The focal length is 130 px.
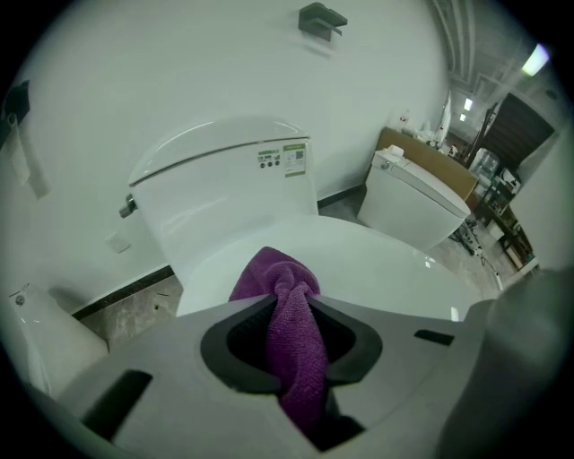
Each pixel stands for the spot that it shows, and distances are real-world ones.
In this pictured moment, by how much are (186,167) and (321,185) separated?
825mm

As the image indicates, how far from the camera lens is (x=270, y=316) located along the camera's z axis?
0.09 m

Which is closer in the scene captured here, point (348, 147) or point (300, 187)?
point (300, 187)

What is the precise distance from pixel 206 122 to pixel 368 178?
0.89 m

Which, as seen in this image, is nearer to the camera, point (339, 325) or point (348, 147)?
point (339, 325)

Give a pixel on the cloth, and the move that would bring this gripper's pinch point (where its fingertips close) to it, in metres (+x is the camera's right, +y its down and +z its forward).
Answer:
[290,309], offset (-0.005, 0.004, -0.023)

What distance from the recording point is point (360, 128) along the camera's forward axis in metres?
0.70

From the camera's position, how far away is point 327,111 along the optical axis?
1.724 feet

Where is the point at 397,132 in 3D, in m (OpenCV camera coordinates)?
(0.850, -0.743, 0.727)

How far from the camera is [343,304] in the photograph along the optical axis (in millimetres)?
85

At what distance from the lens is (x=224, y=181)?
0.756 feet

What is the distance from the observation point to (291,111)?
17.89 inches

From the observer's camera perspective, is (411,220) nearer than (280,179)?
No

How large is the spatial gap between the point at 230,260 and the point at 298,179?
0.24 m

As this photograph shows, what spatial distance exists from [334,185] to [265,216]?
817mm

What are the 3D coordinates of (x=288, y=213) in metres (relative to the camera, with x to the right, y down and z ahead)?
(0.005, -0.041, 0.356)

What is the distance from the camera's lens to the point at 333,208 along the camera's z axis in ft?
3.46

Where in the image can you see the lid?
[394, 265]

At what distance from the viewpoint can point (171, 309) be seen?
0.50 m
